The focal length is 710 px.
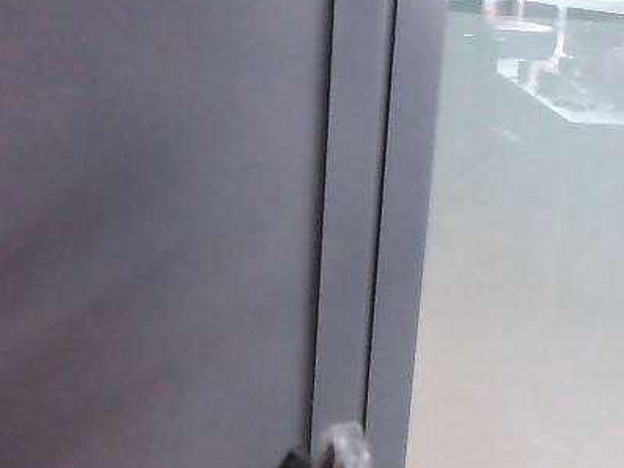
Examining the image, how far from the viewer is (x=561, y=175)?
1.789 feet

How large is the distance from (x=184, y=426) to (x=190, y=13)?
22.6cm

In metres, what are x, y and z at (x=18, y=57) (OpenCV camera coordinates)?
(-0.140, -0.085, 0.355)

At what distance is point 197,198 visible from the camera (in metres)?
0.376

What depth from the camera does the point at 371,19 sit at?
0.340m

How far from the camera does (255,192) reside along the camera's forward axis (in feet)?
1.227

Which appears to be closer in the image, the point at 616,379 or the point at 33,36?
the point at 33,36

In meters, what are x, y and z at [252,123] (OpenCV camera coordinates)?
(-0.030, -0.056, 0.362)

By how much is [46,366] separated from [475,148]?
0.329m

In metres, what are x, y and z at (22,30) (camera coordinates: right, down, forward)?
(-0.137, -0.097, 0.351)

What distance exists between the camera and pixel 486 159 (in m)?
0.544

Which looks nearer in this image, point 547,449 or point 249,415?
point 249,415

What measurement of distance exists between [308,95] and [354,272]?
0.318 feet

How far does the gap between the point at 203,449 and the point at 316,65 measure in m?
0.226

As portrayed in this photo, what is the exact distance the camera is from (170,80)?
35.7 centimetres

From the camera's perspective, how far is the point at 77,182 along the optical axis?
37.5cm

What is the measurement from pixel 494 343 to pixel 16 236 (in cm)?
36.7

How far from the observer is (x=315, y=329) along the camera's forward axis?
1.300 feet

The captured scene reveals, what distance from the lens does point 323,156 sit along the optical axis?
36.7cm
